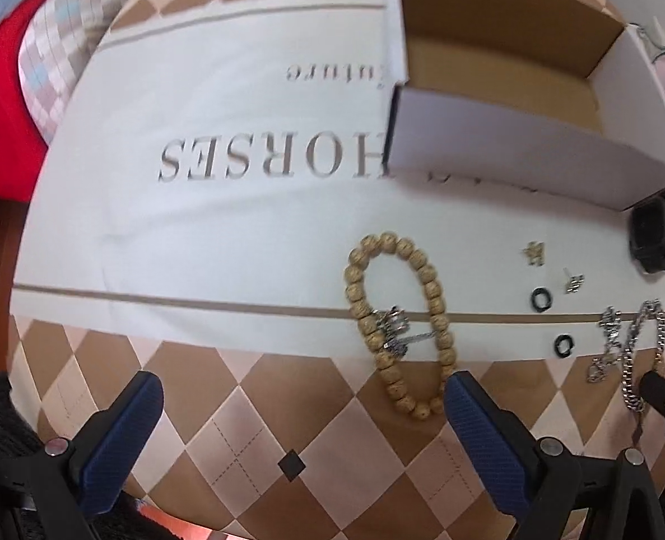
the spot at pixel (144, 170) distance to camera:
194 mm
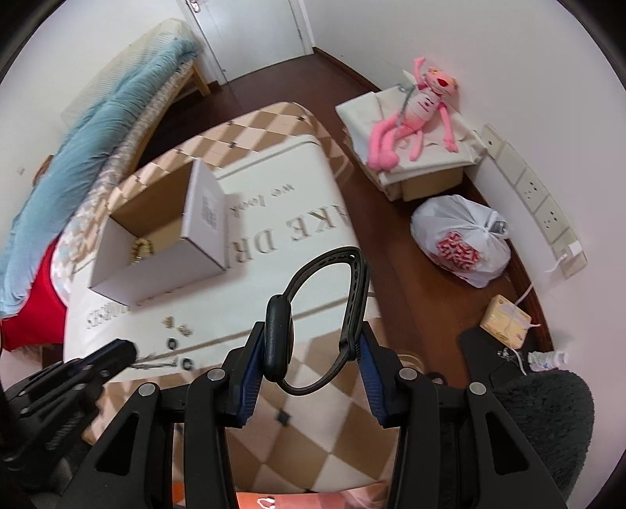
the spot at pixel (340, 257) distance to camera:
126 mm
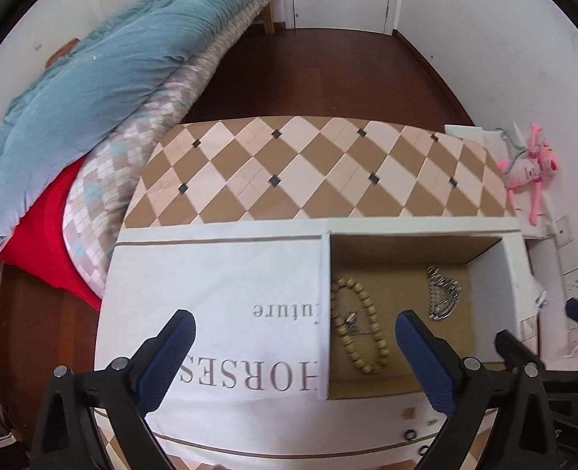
the spot at pixel (223, 328) distance to camera:
224 mm
